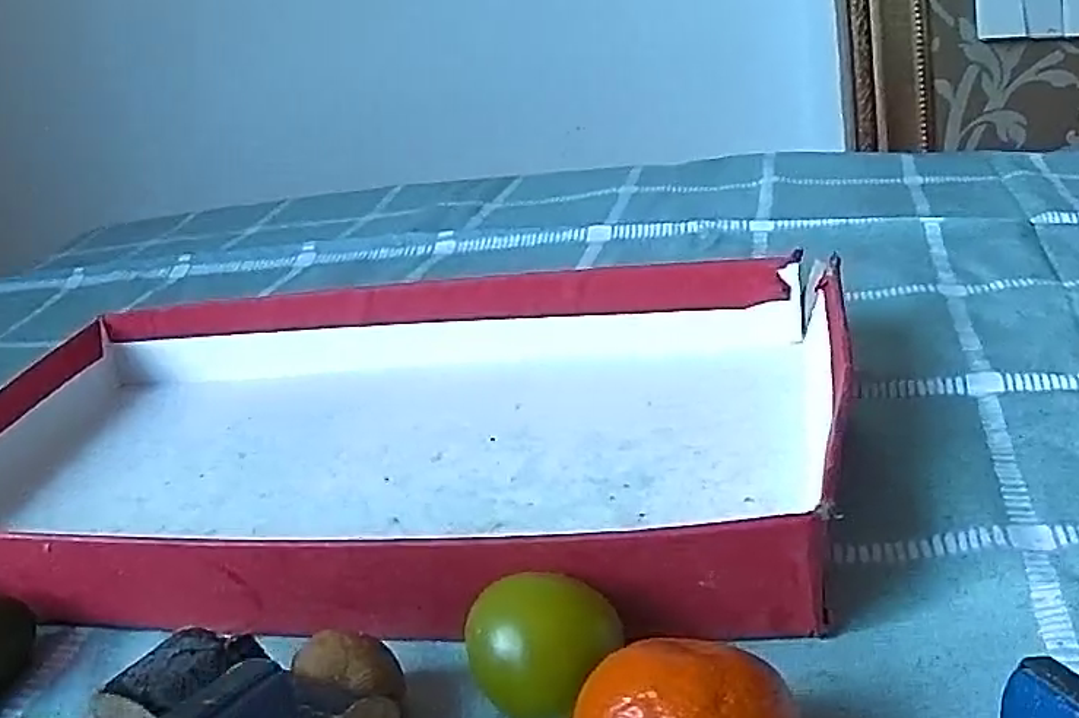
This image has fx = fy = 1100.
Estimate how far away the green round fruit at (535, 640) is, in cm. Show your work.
True size ≈ 3.2 cm
Edges: (492, 700), (579, 581)
Size in pixels = √((579 - 492)² + (700 - 581)²) = 147 px
Distance from the camera = focal length · true size / size in pixels = 1100 · 3.2 / 147 = 23.9 cm
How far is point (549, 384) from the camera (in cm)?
39.7
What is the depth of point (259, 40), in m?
0.879
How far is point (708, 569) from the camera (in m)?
0.244
